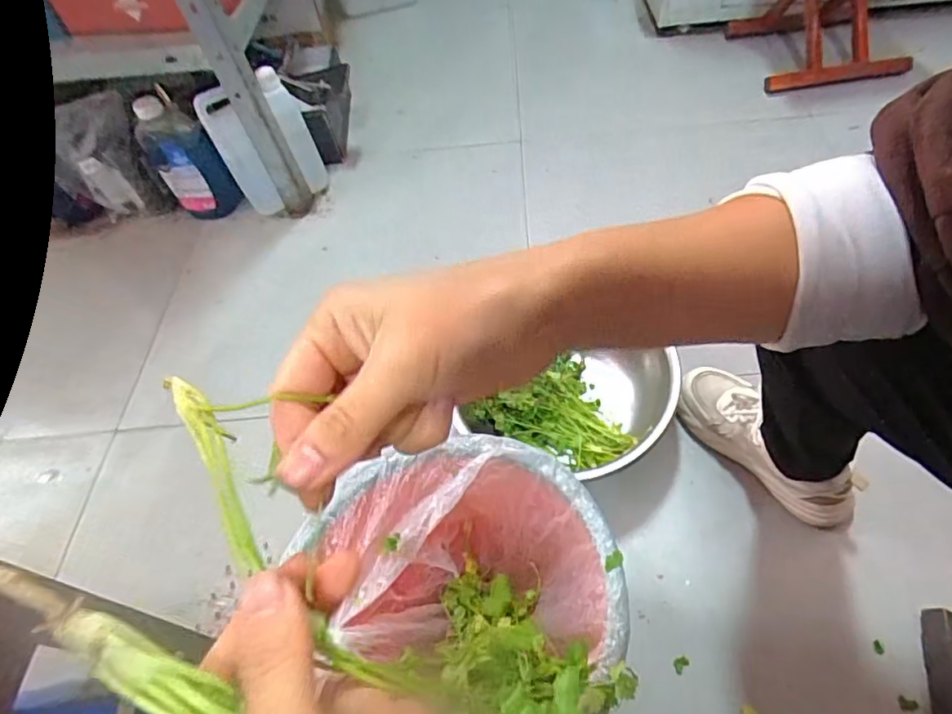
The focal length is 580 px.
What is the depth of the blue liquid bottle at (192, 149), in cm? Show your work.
Opposite edges: (142, 94), (221, 217)
Real span ~ 25.8 cm
Span in pixels = sqrt((221 - 142)**2 + (217 - 94)**2) = 146 px
Distance = focal length * real span / span in pixels = 580 * 25.8 / 146 = 102.5 cm
